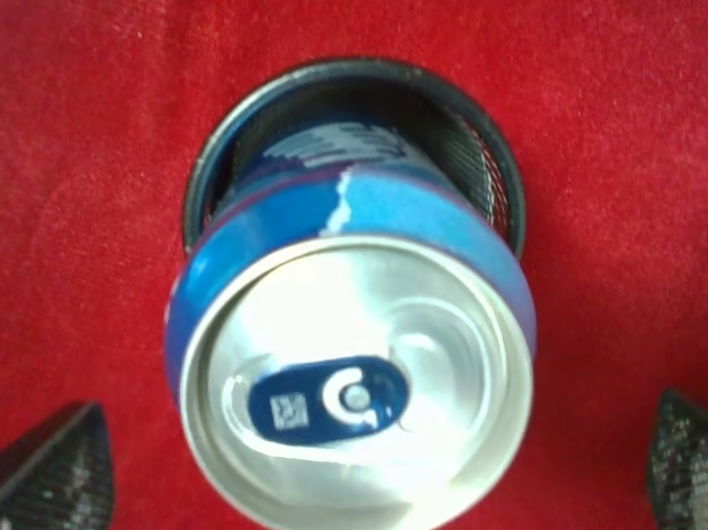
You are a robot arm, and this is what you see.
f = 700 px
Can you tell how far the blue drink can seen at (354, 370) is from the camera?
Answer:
0.110 m.
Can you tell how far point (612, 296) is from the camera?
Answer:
0.302 m.
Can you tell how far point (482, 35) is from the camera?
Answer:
0.264 m.
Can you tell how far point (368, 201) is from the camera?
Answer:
0.108 m.
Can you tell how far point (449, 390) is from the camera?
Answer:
0.114 m.
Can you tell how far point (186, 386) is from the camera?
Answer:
0.109 m.
